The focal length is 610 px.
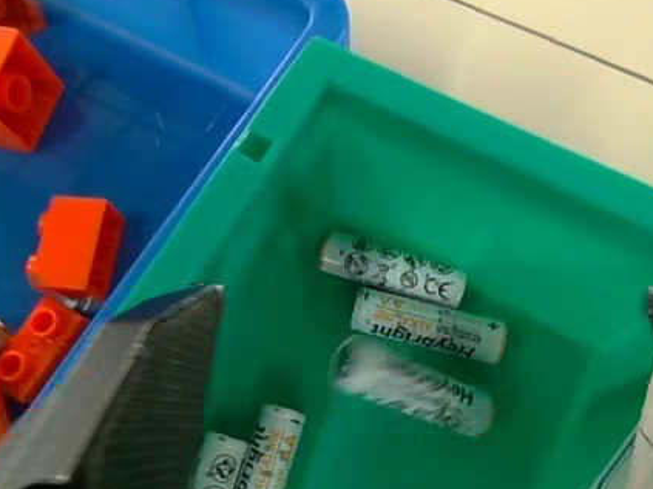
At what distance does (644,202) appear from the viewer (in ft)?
0.47

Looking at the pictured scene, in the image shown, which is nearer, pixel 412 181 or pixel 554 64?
pixel 412 181

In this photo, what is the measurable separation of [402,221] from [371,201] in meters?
0.01

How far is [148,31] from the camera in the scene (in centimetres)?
24.7

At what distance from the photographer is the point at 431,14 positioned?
0.26m

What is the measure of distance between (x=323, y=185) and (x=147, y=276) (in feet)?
0.24

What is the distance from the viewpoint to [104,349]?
2.77 inches

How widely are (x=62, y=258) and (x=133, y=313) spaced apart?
5.44 inches

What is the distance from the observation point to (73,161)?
235mm

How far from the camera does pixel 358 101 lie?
0.16 metres

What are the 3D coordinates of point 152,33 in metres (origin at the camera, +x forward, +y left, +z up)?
(0.247, 0.070, 0.085)

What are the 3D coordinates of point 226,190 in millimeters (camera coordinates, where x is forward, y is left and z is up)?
(149, 24, 13)

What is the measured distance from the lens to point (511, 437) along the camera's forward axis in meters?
0.20

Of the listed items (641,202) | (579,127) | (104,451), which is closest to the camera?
(104,451)

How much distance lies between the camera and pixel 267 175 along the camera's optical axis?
0.15 meters

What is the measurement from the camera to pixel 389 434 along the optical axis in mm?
201

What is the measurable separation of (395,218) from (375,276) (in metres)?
0.02

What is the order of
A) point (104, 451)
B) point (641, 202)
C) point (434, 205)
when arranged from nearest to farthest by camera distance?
1. point (104, 451)
2. point (641, 202)
3. point (434, 205)

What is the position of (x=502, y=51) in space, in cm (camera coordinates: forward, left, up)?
(25.7, -7.4, 8.2)

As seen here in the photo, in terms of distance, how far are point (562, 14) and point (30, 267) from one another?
23.7cm

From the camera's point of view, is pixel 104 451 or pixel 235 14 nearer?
pixel 104 451

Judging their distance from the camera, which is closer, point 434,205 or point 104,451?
point 104,451
